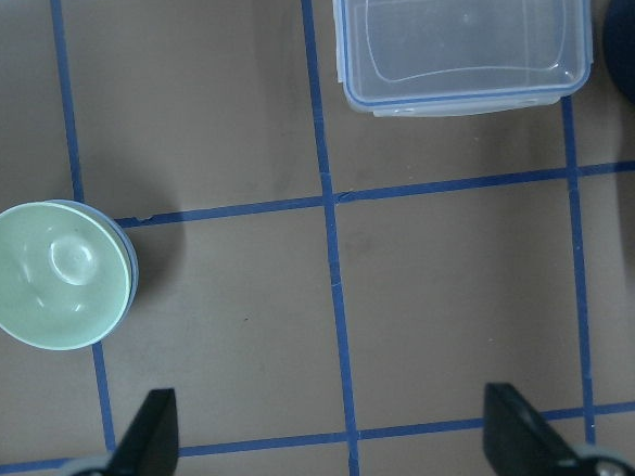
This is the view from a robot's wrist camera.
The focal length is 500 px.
gripper has to go right for the green bowl near (x=49, y=274)?
a. No
b. Yes
a
Along the approach direction, how far is the green bowl near (x=49, y=274) past the fingertips?
a. 6.6 inches
b. 12.8 inches
c. 3.4 inches
b
